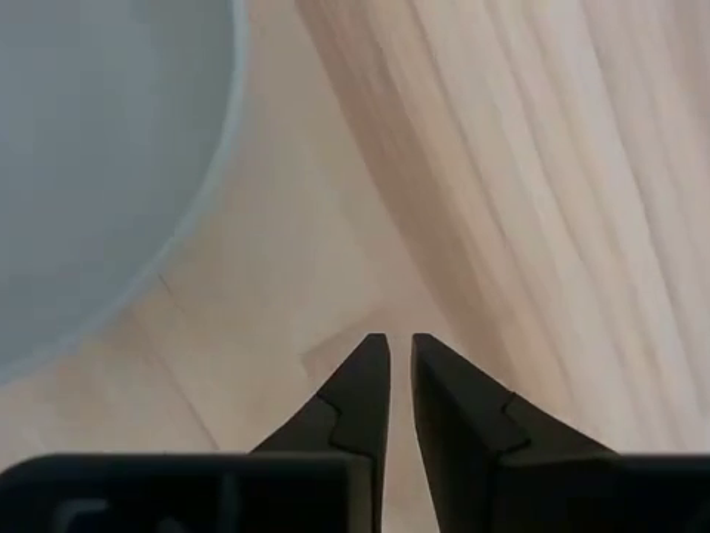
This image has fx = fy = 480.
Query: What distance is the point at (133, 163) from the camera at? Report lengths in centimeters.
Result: 17.6
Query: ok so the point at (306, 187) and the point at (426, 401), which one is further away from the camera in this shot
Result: point at (306, 187)
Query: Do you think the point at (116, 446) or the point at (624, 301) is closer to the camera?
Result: point at (116, 446)
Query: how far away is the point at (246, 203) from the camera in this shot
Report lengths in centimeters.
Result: 19.5
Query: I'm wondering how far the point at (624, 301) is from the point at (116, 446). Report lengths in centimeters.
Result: 26.6
